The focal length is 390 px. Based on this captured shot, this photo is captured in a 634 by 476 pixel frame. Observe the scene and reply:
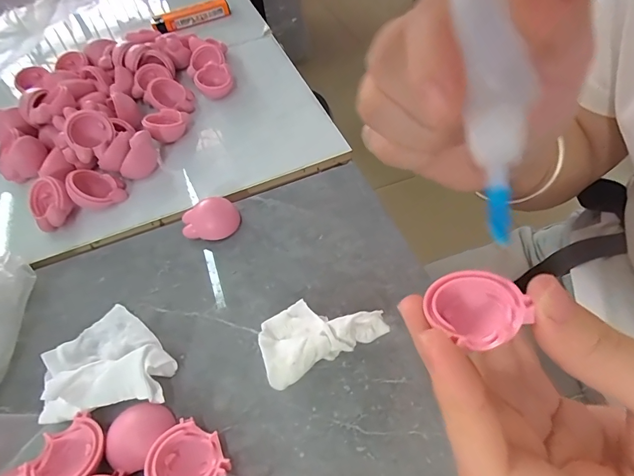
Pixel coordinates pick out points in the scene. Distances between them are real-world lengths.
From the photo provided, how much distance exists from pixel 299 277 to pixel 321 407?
70 millimetres

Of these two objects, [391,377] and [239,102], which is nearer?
[391,377]

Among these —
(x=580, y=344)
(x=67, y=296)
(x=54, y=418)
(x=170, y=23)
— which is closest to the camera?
(x=580, y=344)

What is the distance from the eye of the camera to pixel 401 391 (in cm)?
18.1

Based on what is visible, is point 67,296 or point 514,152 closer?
point 514,152

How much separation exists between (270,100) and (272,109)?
0.011m

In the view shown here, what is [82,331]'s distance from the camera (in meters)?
0.213

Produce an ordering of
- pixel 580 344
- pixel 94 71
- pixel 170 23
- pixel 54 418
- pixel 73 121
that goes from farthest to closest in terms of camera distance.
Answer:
1. pixel 170 23
2. pixel 94 71
3. pixel 73 121
4. pixel 54 418
5. pixel 580 344

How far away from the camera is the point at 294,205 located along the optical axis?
0.825ft

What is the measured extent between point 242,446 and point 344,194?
153mm

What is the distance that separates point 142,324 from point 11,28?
2.139 ft

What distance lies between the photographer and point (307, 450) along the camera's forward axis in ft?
0.560

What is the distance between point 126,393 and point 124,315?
0.051 metres

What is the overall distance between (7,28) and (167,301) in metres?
0.645

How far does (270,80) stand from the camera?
331mm

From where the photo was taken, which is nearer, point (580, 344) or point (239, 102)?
point (580, 344)

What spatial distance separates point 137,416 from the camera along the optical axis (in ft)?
0.572

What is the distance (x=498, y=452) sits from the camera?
0.103 metres

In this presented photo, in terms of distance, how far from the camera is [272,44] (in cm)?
37.0

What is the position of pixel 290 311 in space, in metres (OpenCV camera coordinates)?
(-0.014, 0.037, 0.201)

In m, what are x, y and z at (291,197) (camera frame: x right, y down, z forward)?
(-0.017, -0.026, 0.257)

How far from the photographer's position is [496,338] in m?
0.118

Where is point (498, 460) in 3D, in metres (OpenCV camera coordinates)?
(0.047, 0.058, 0.102)
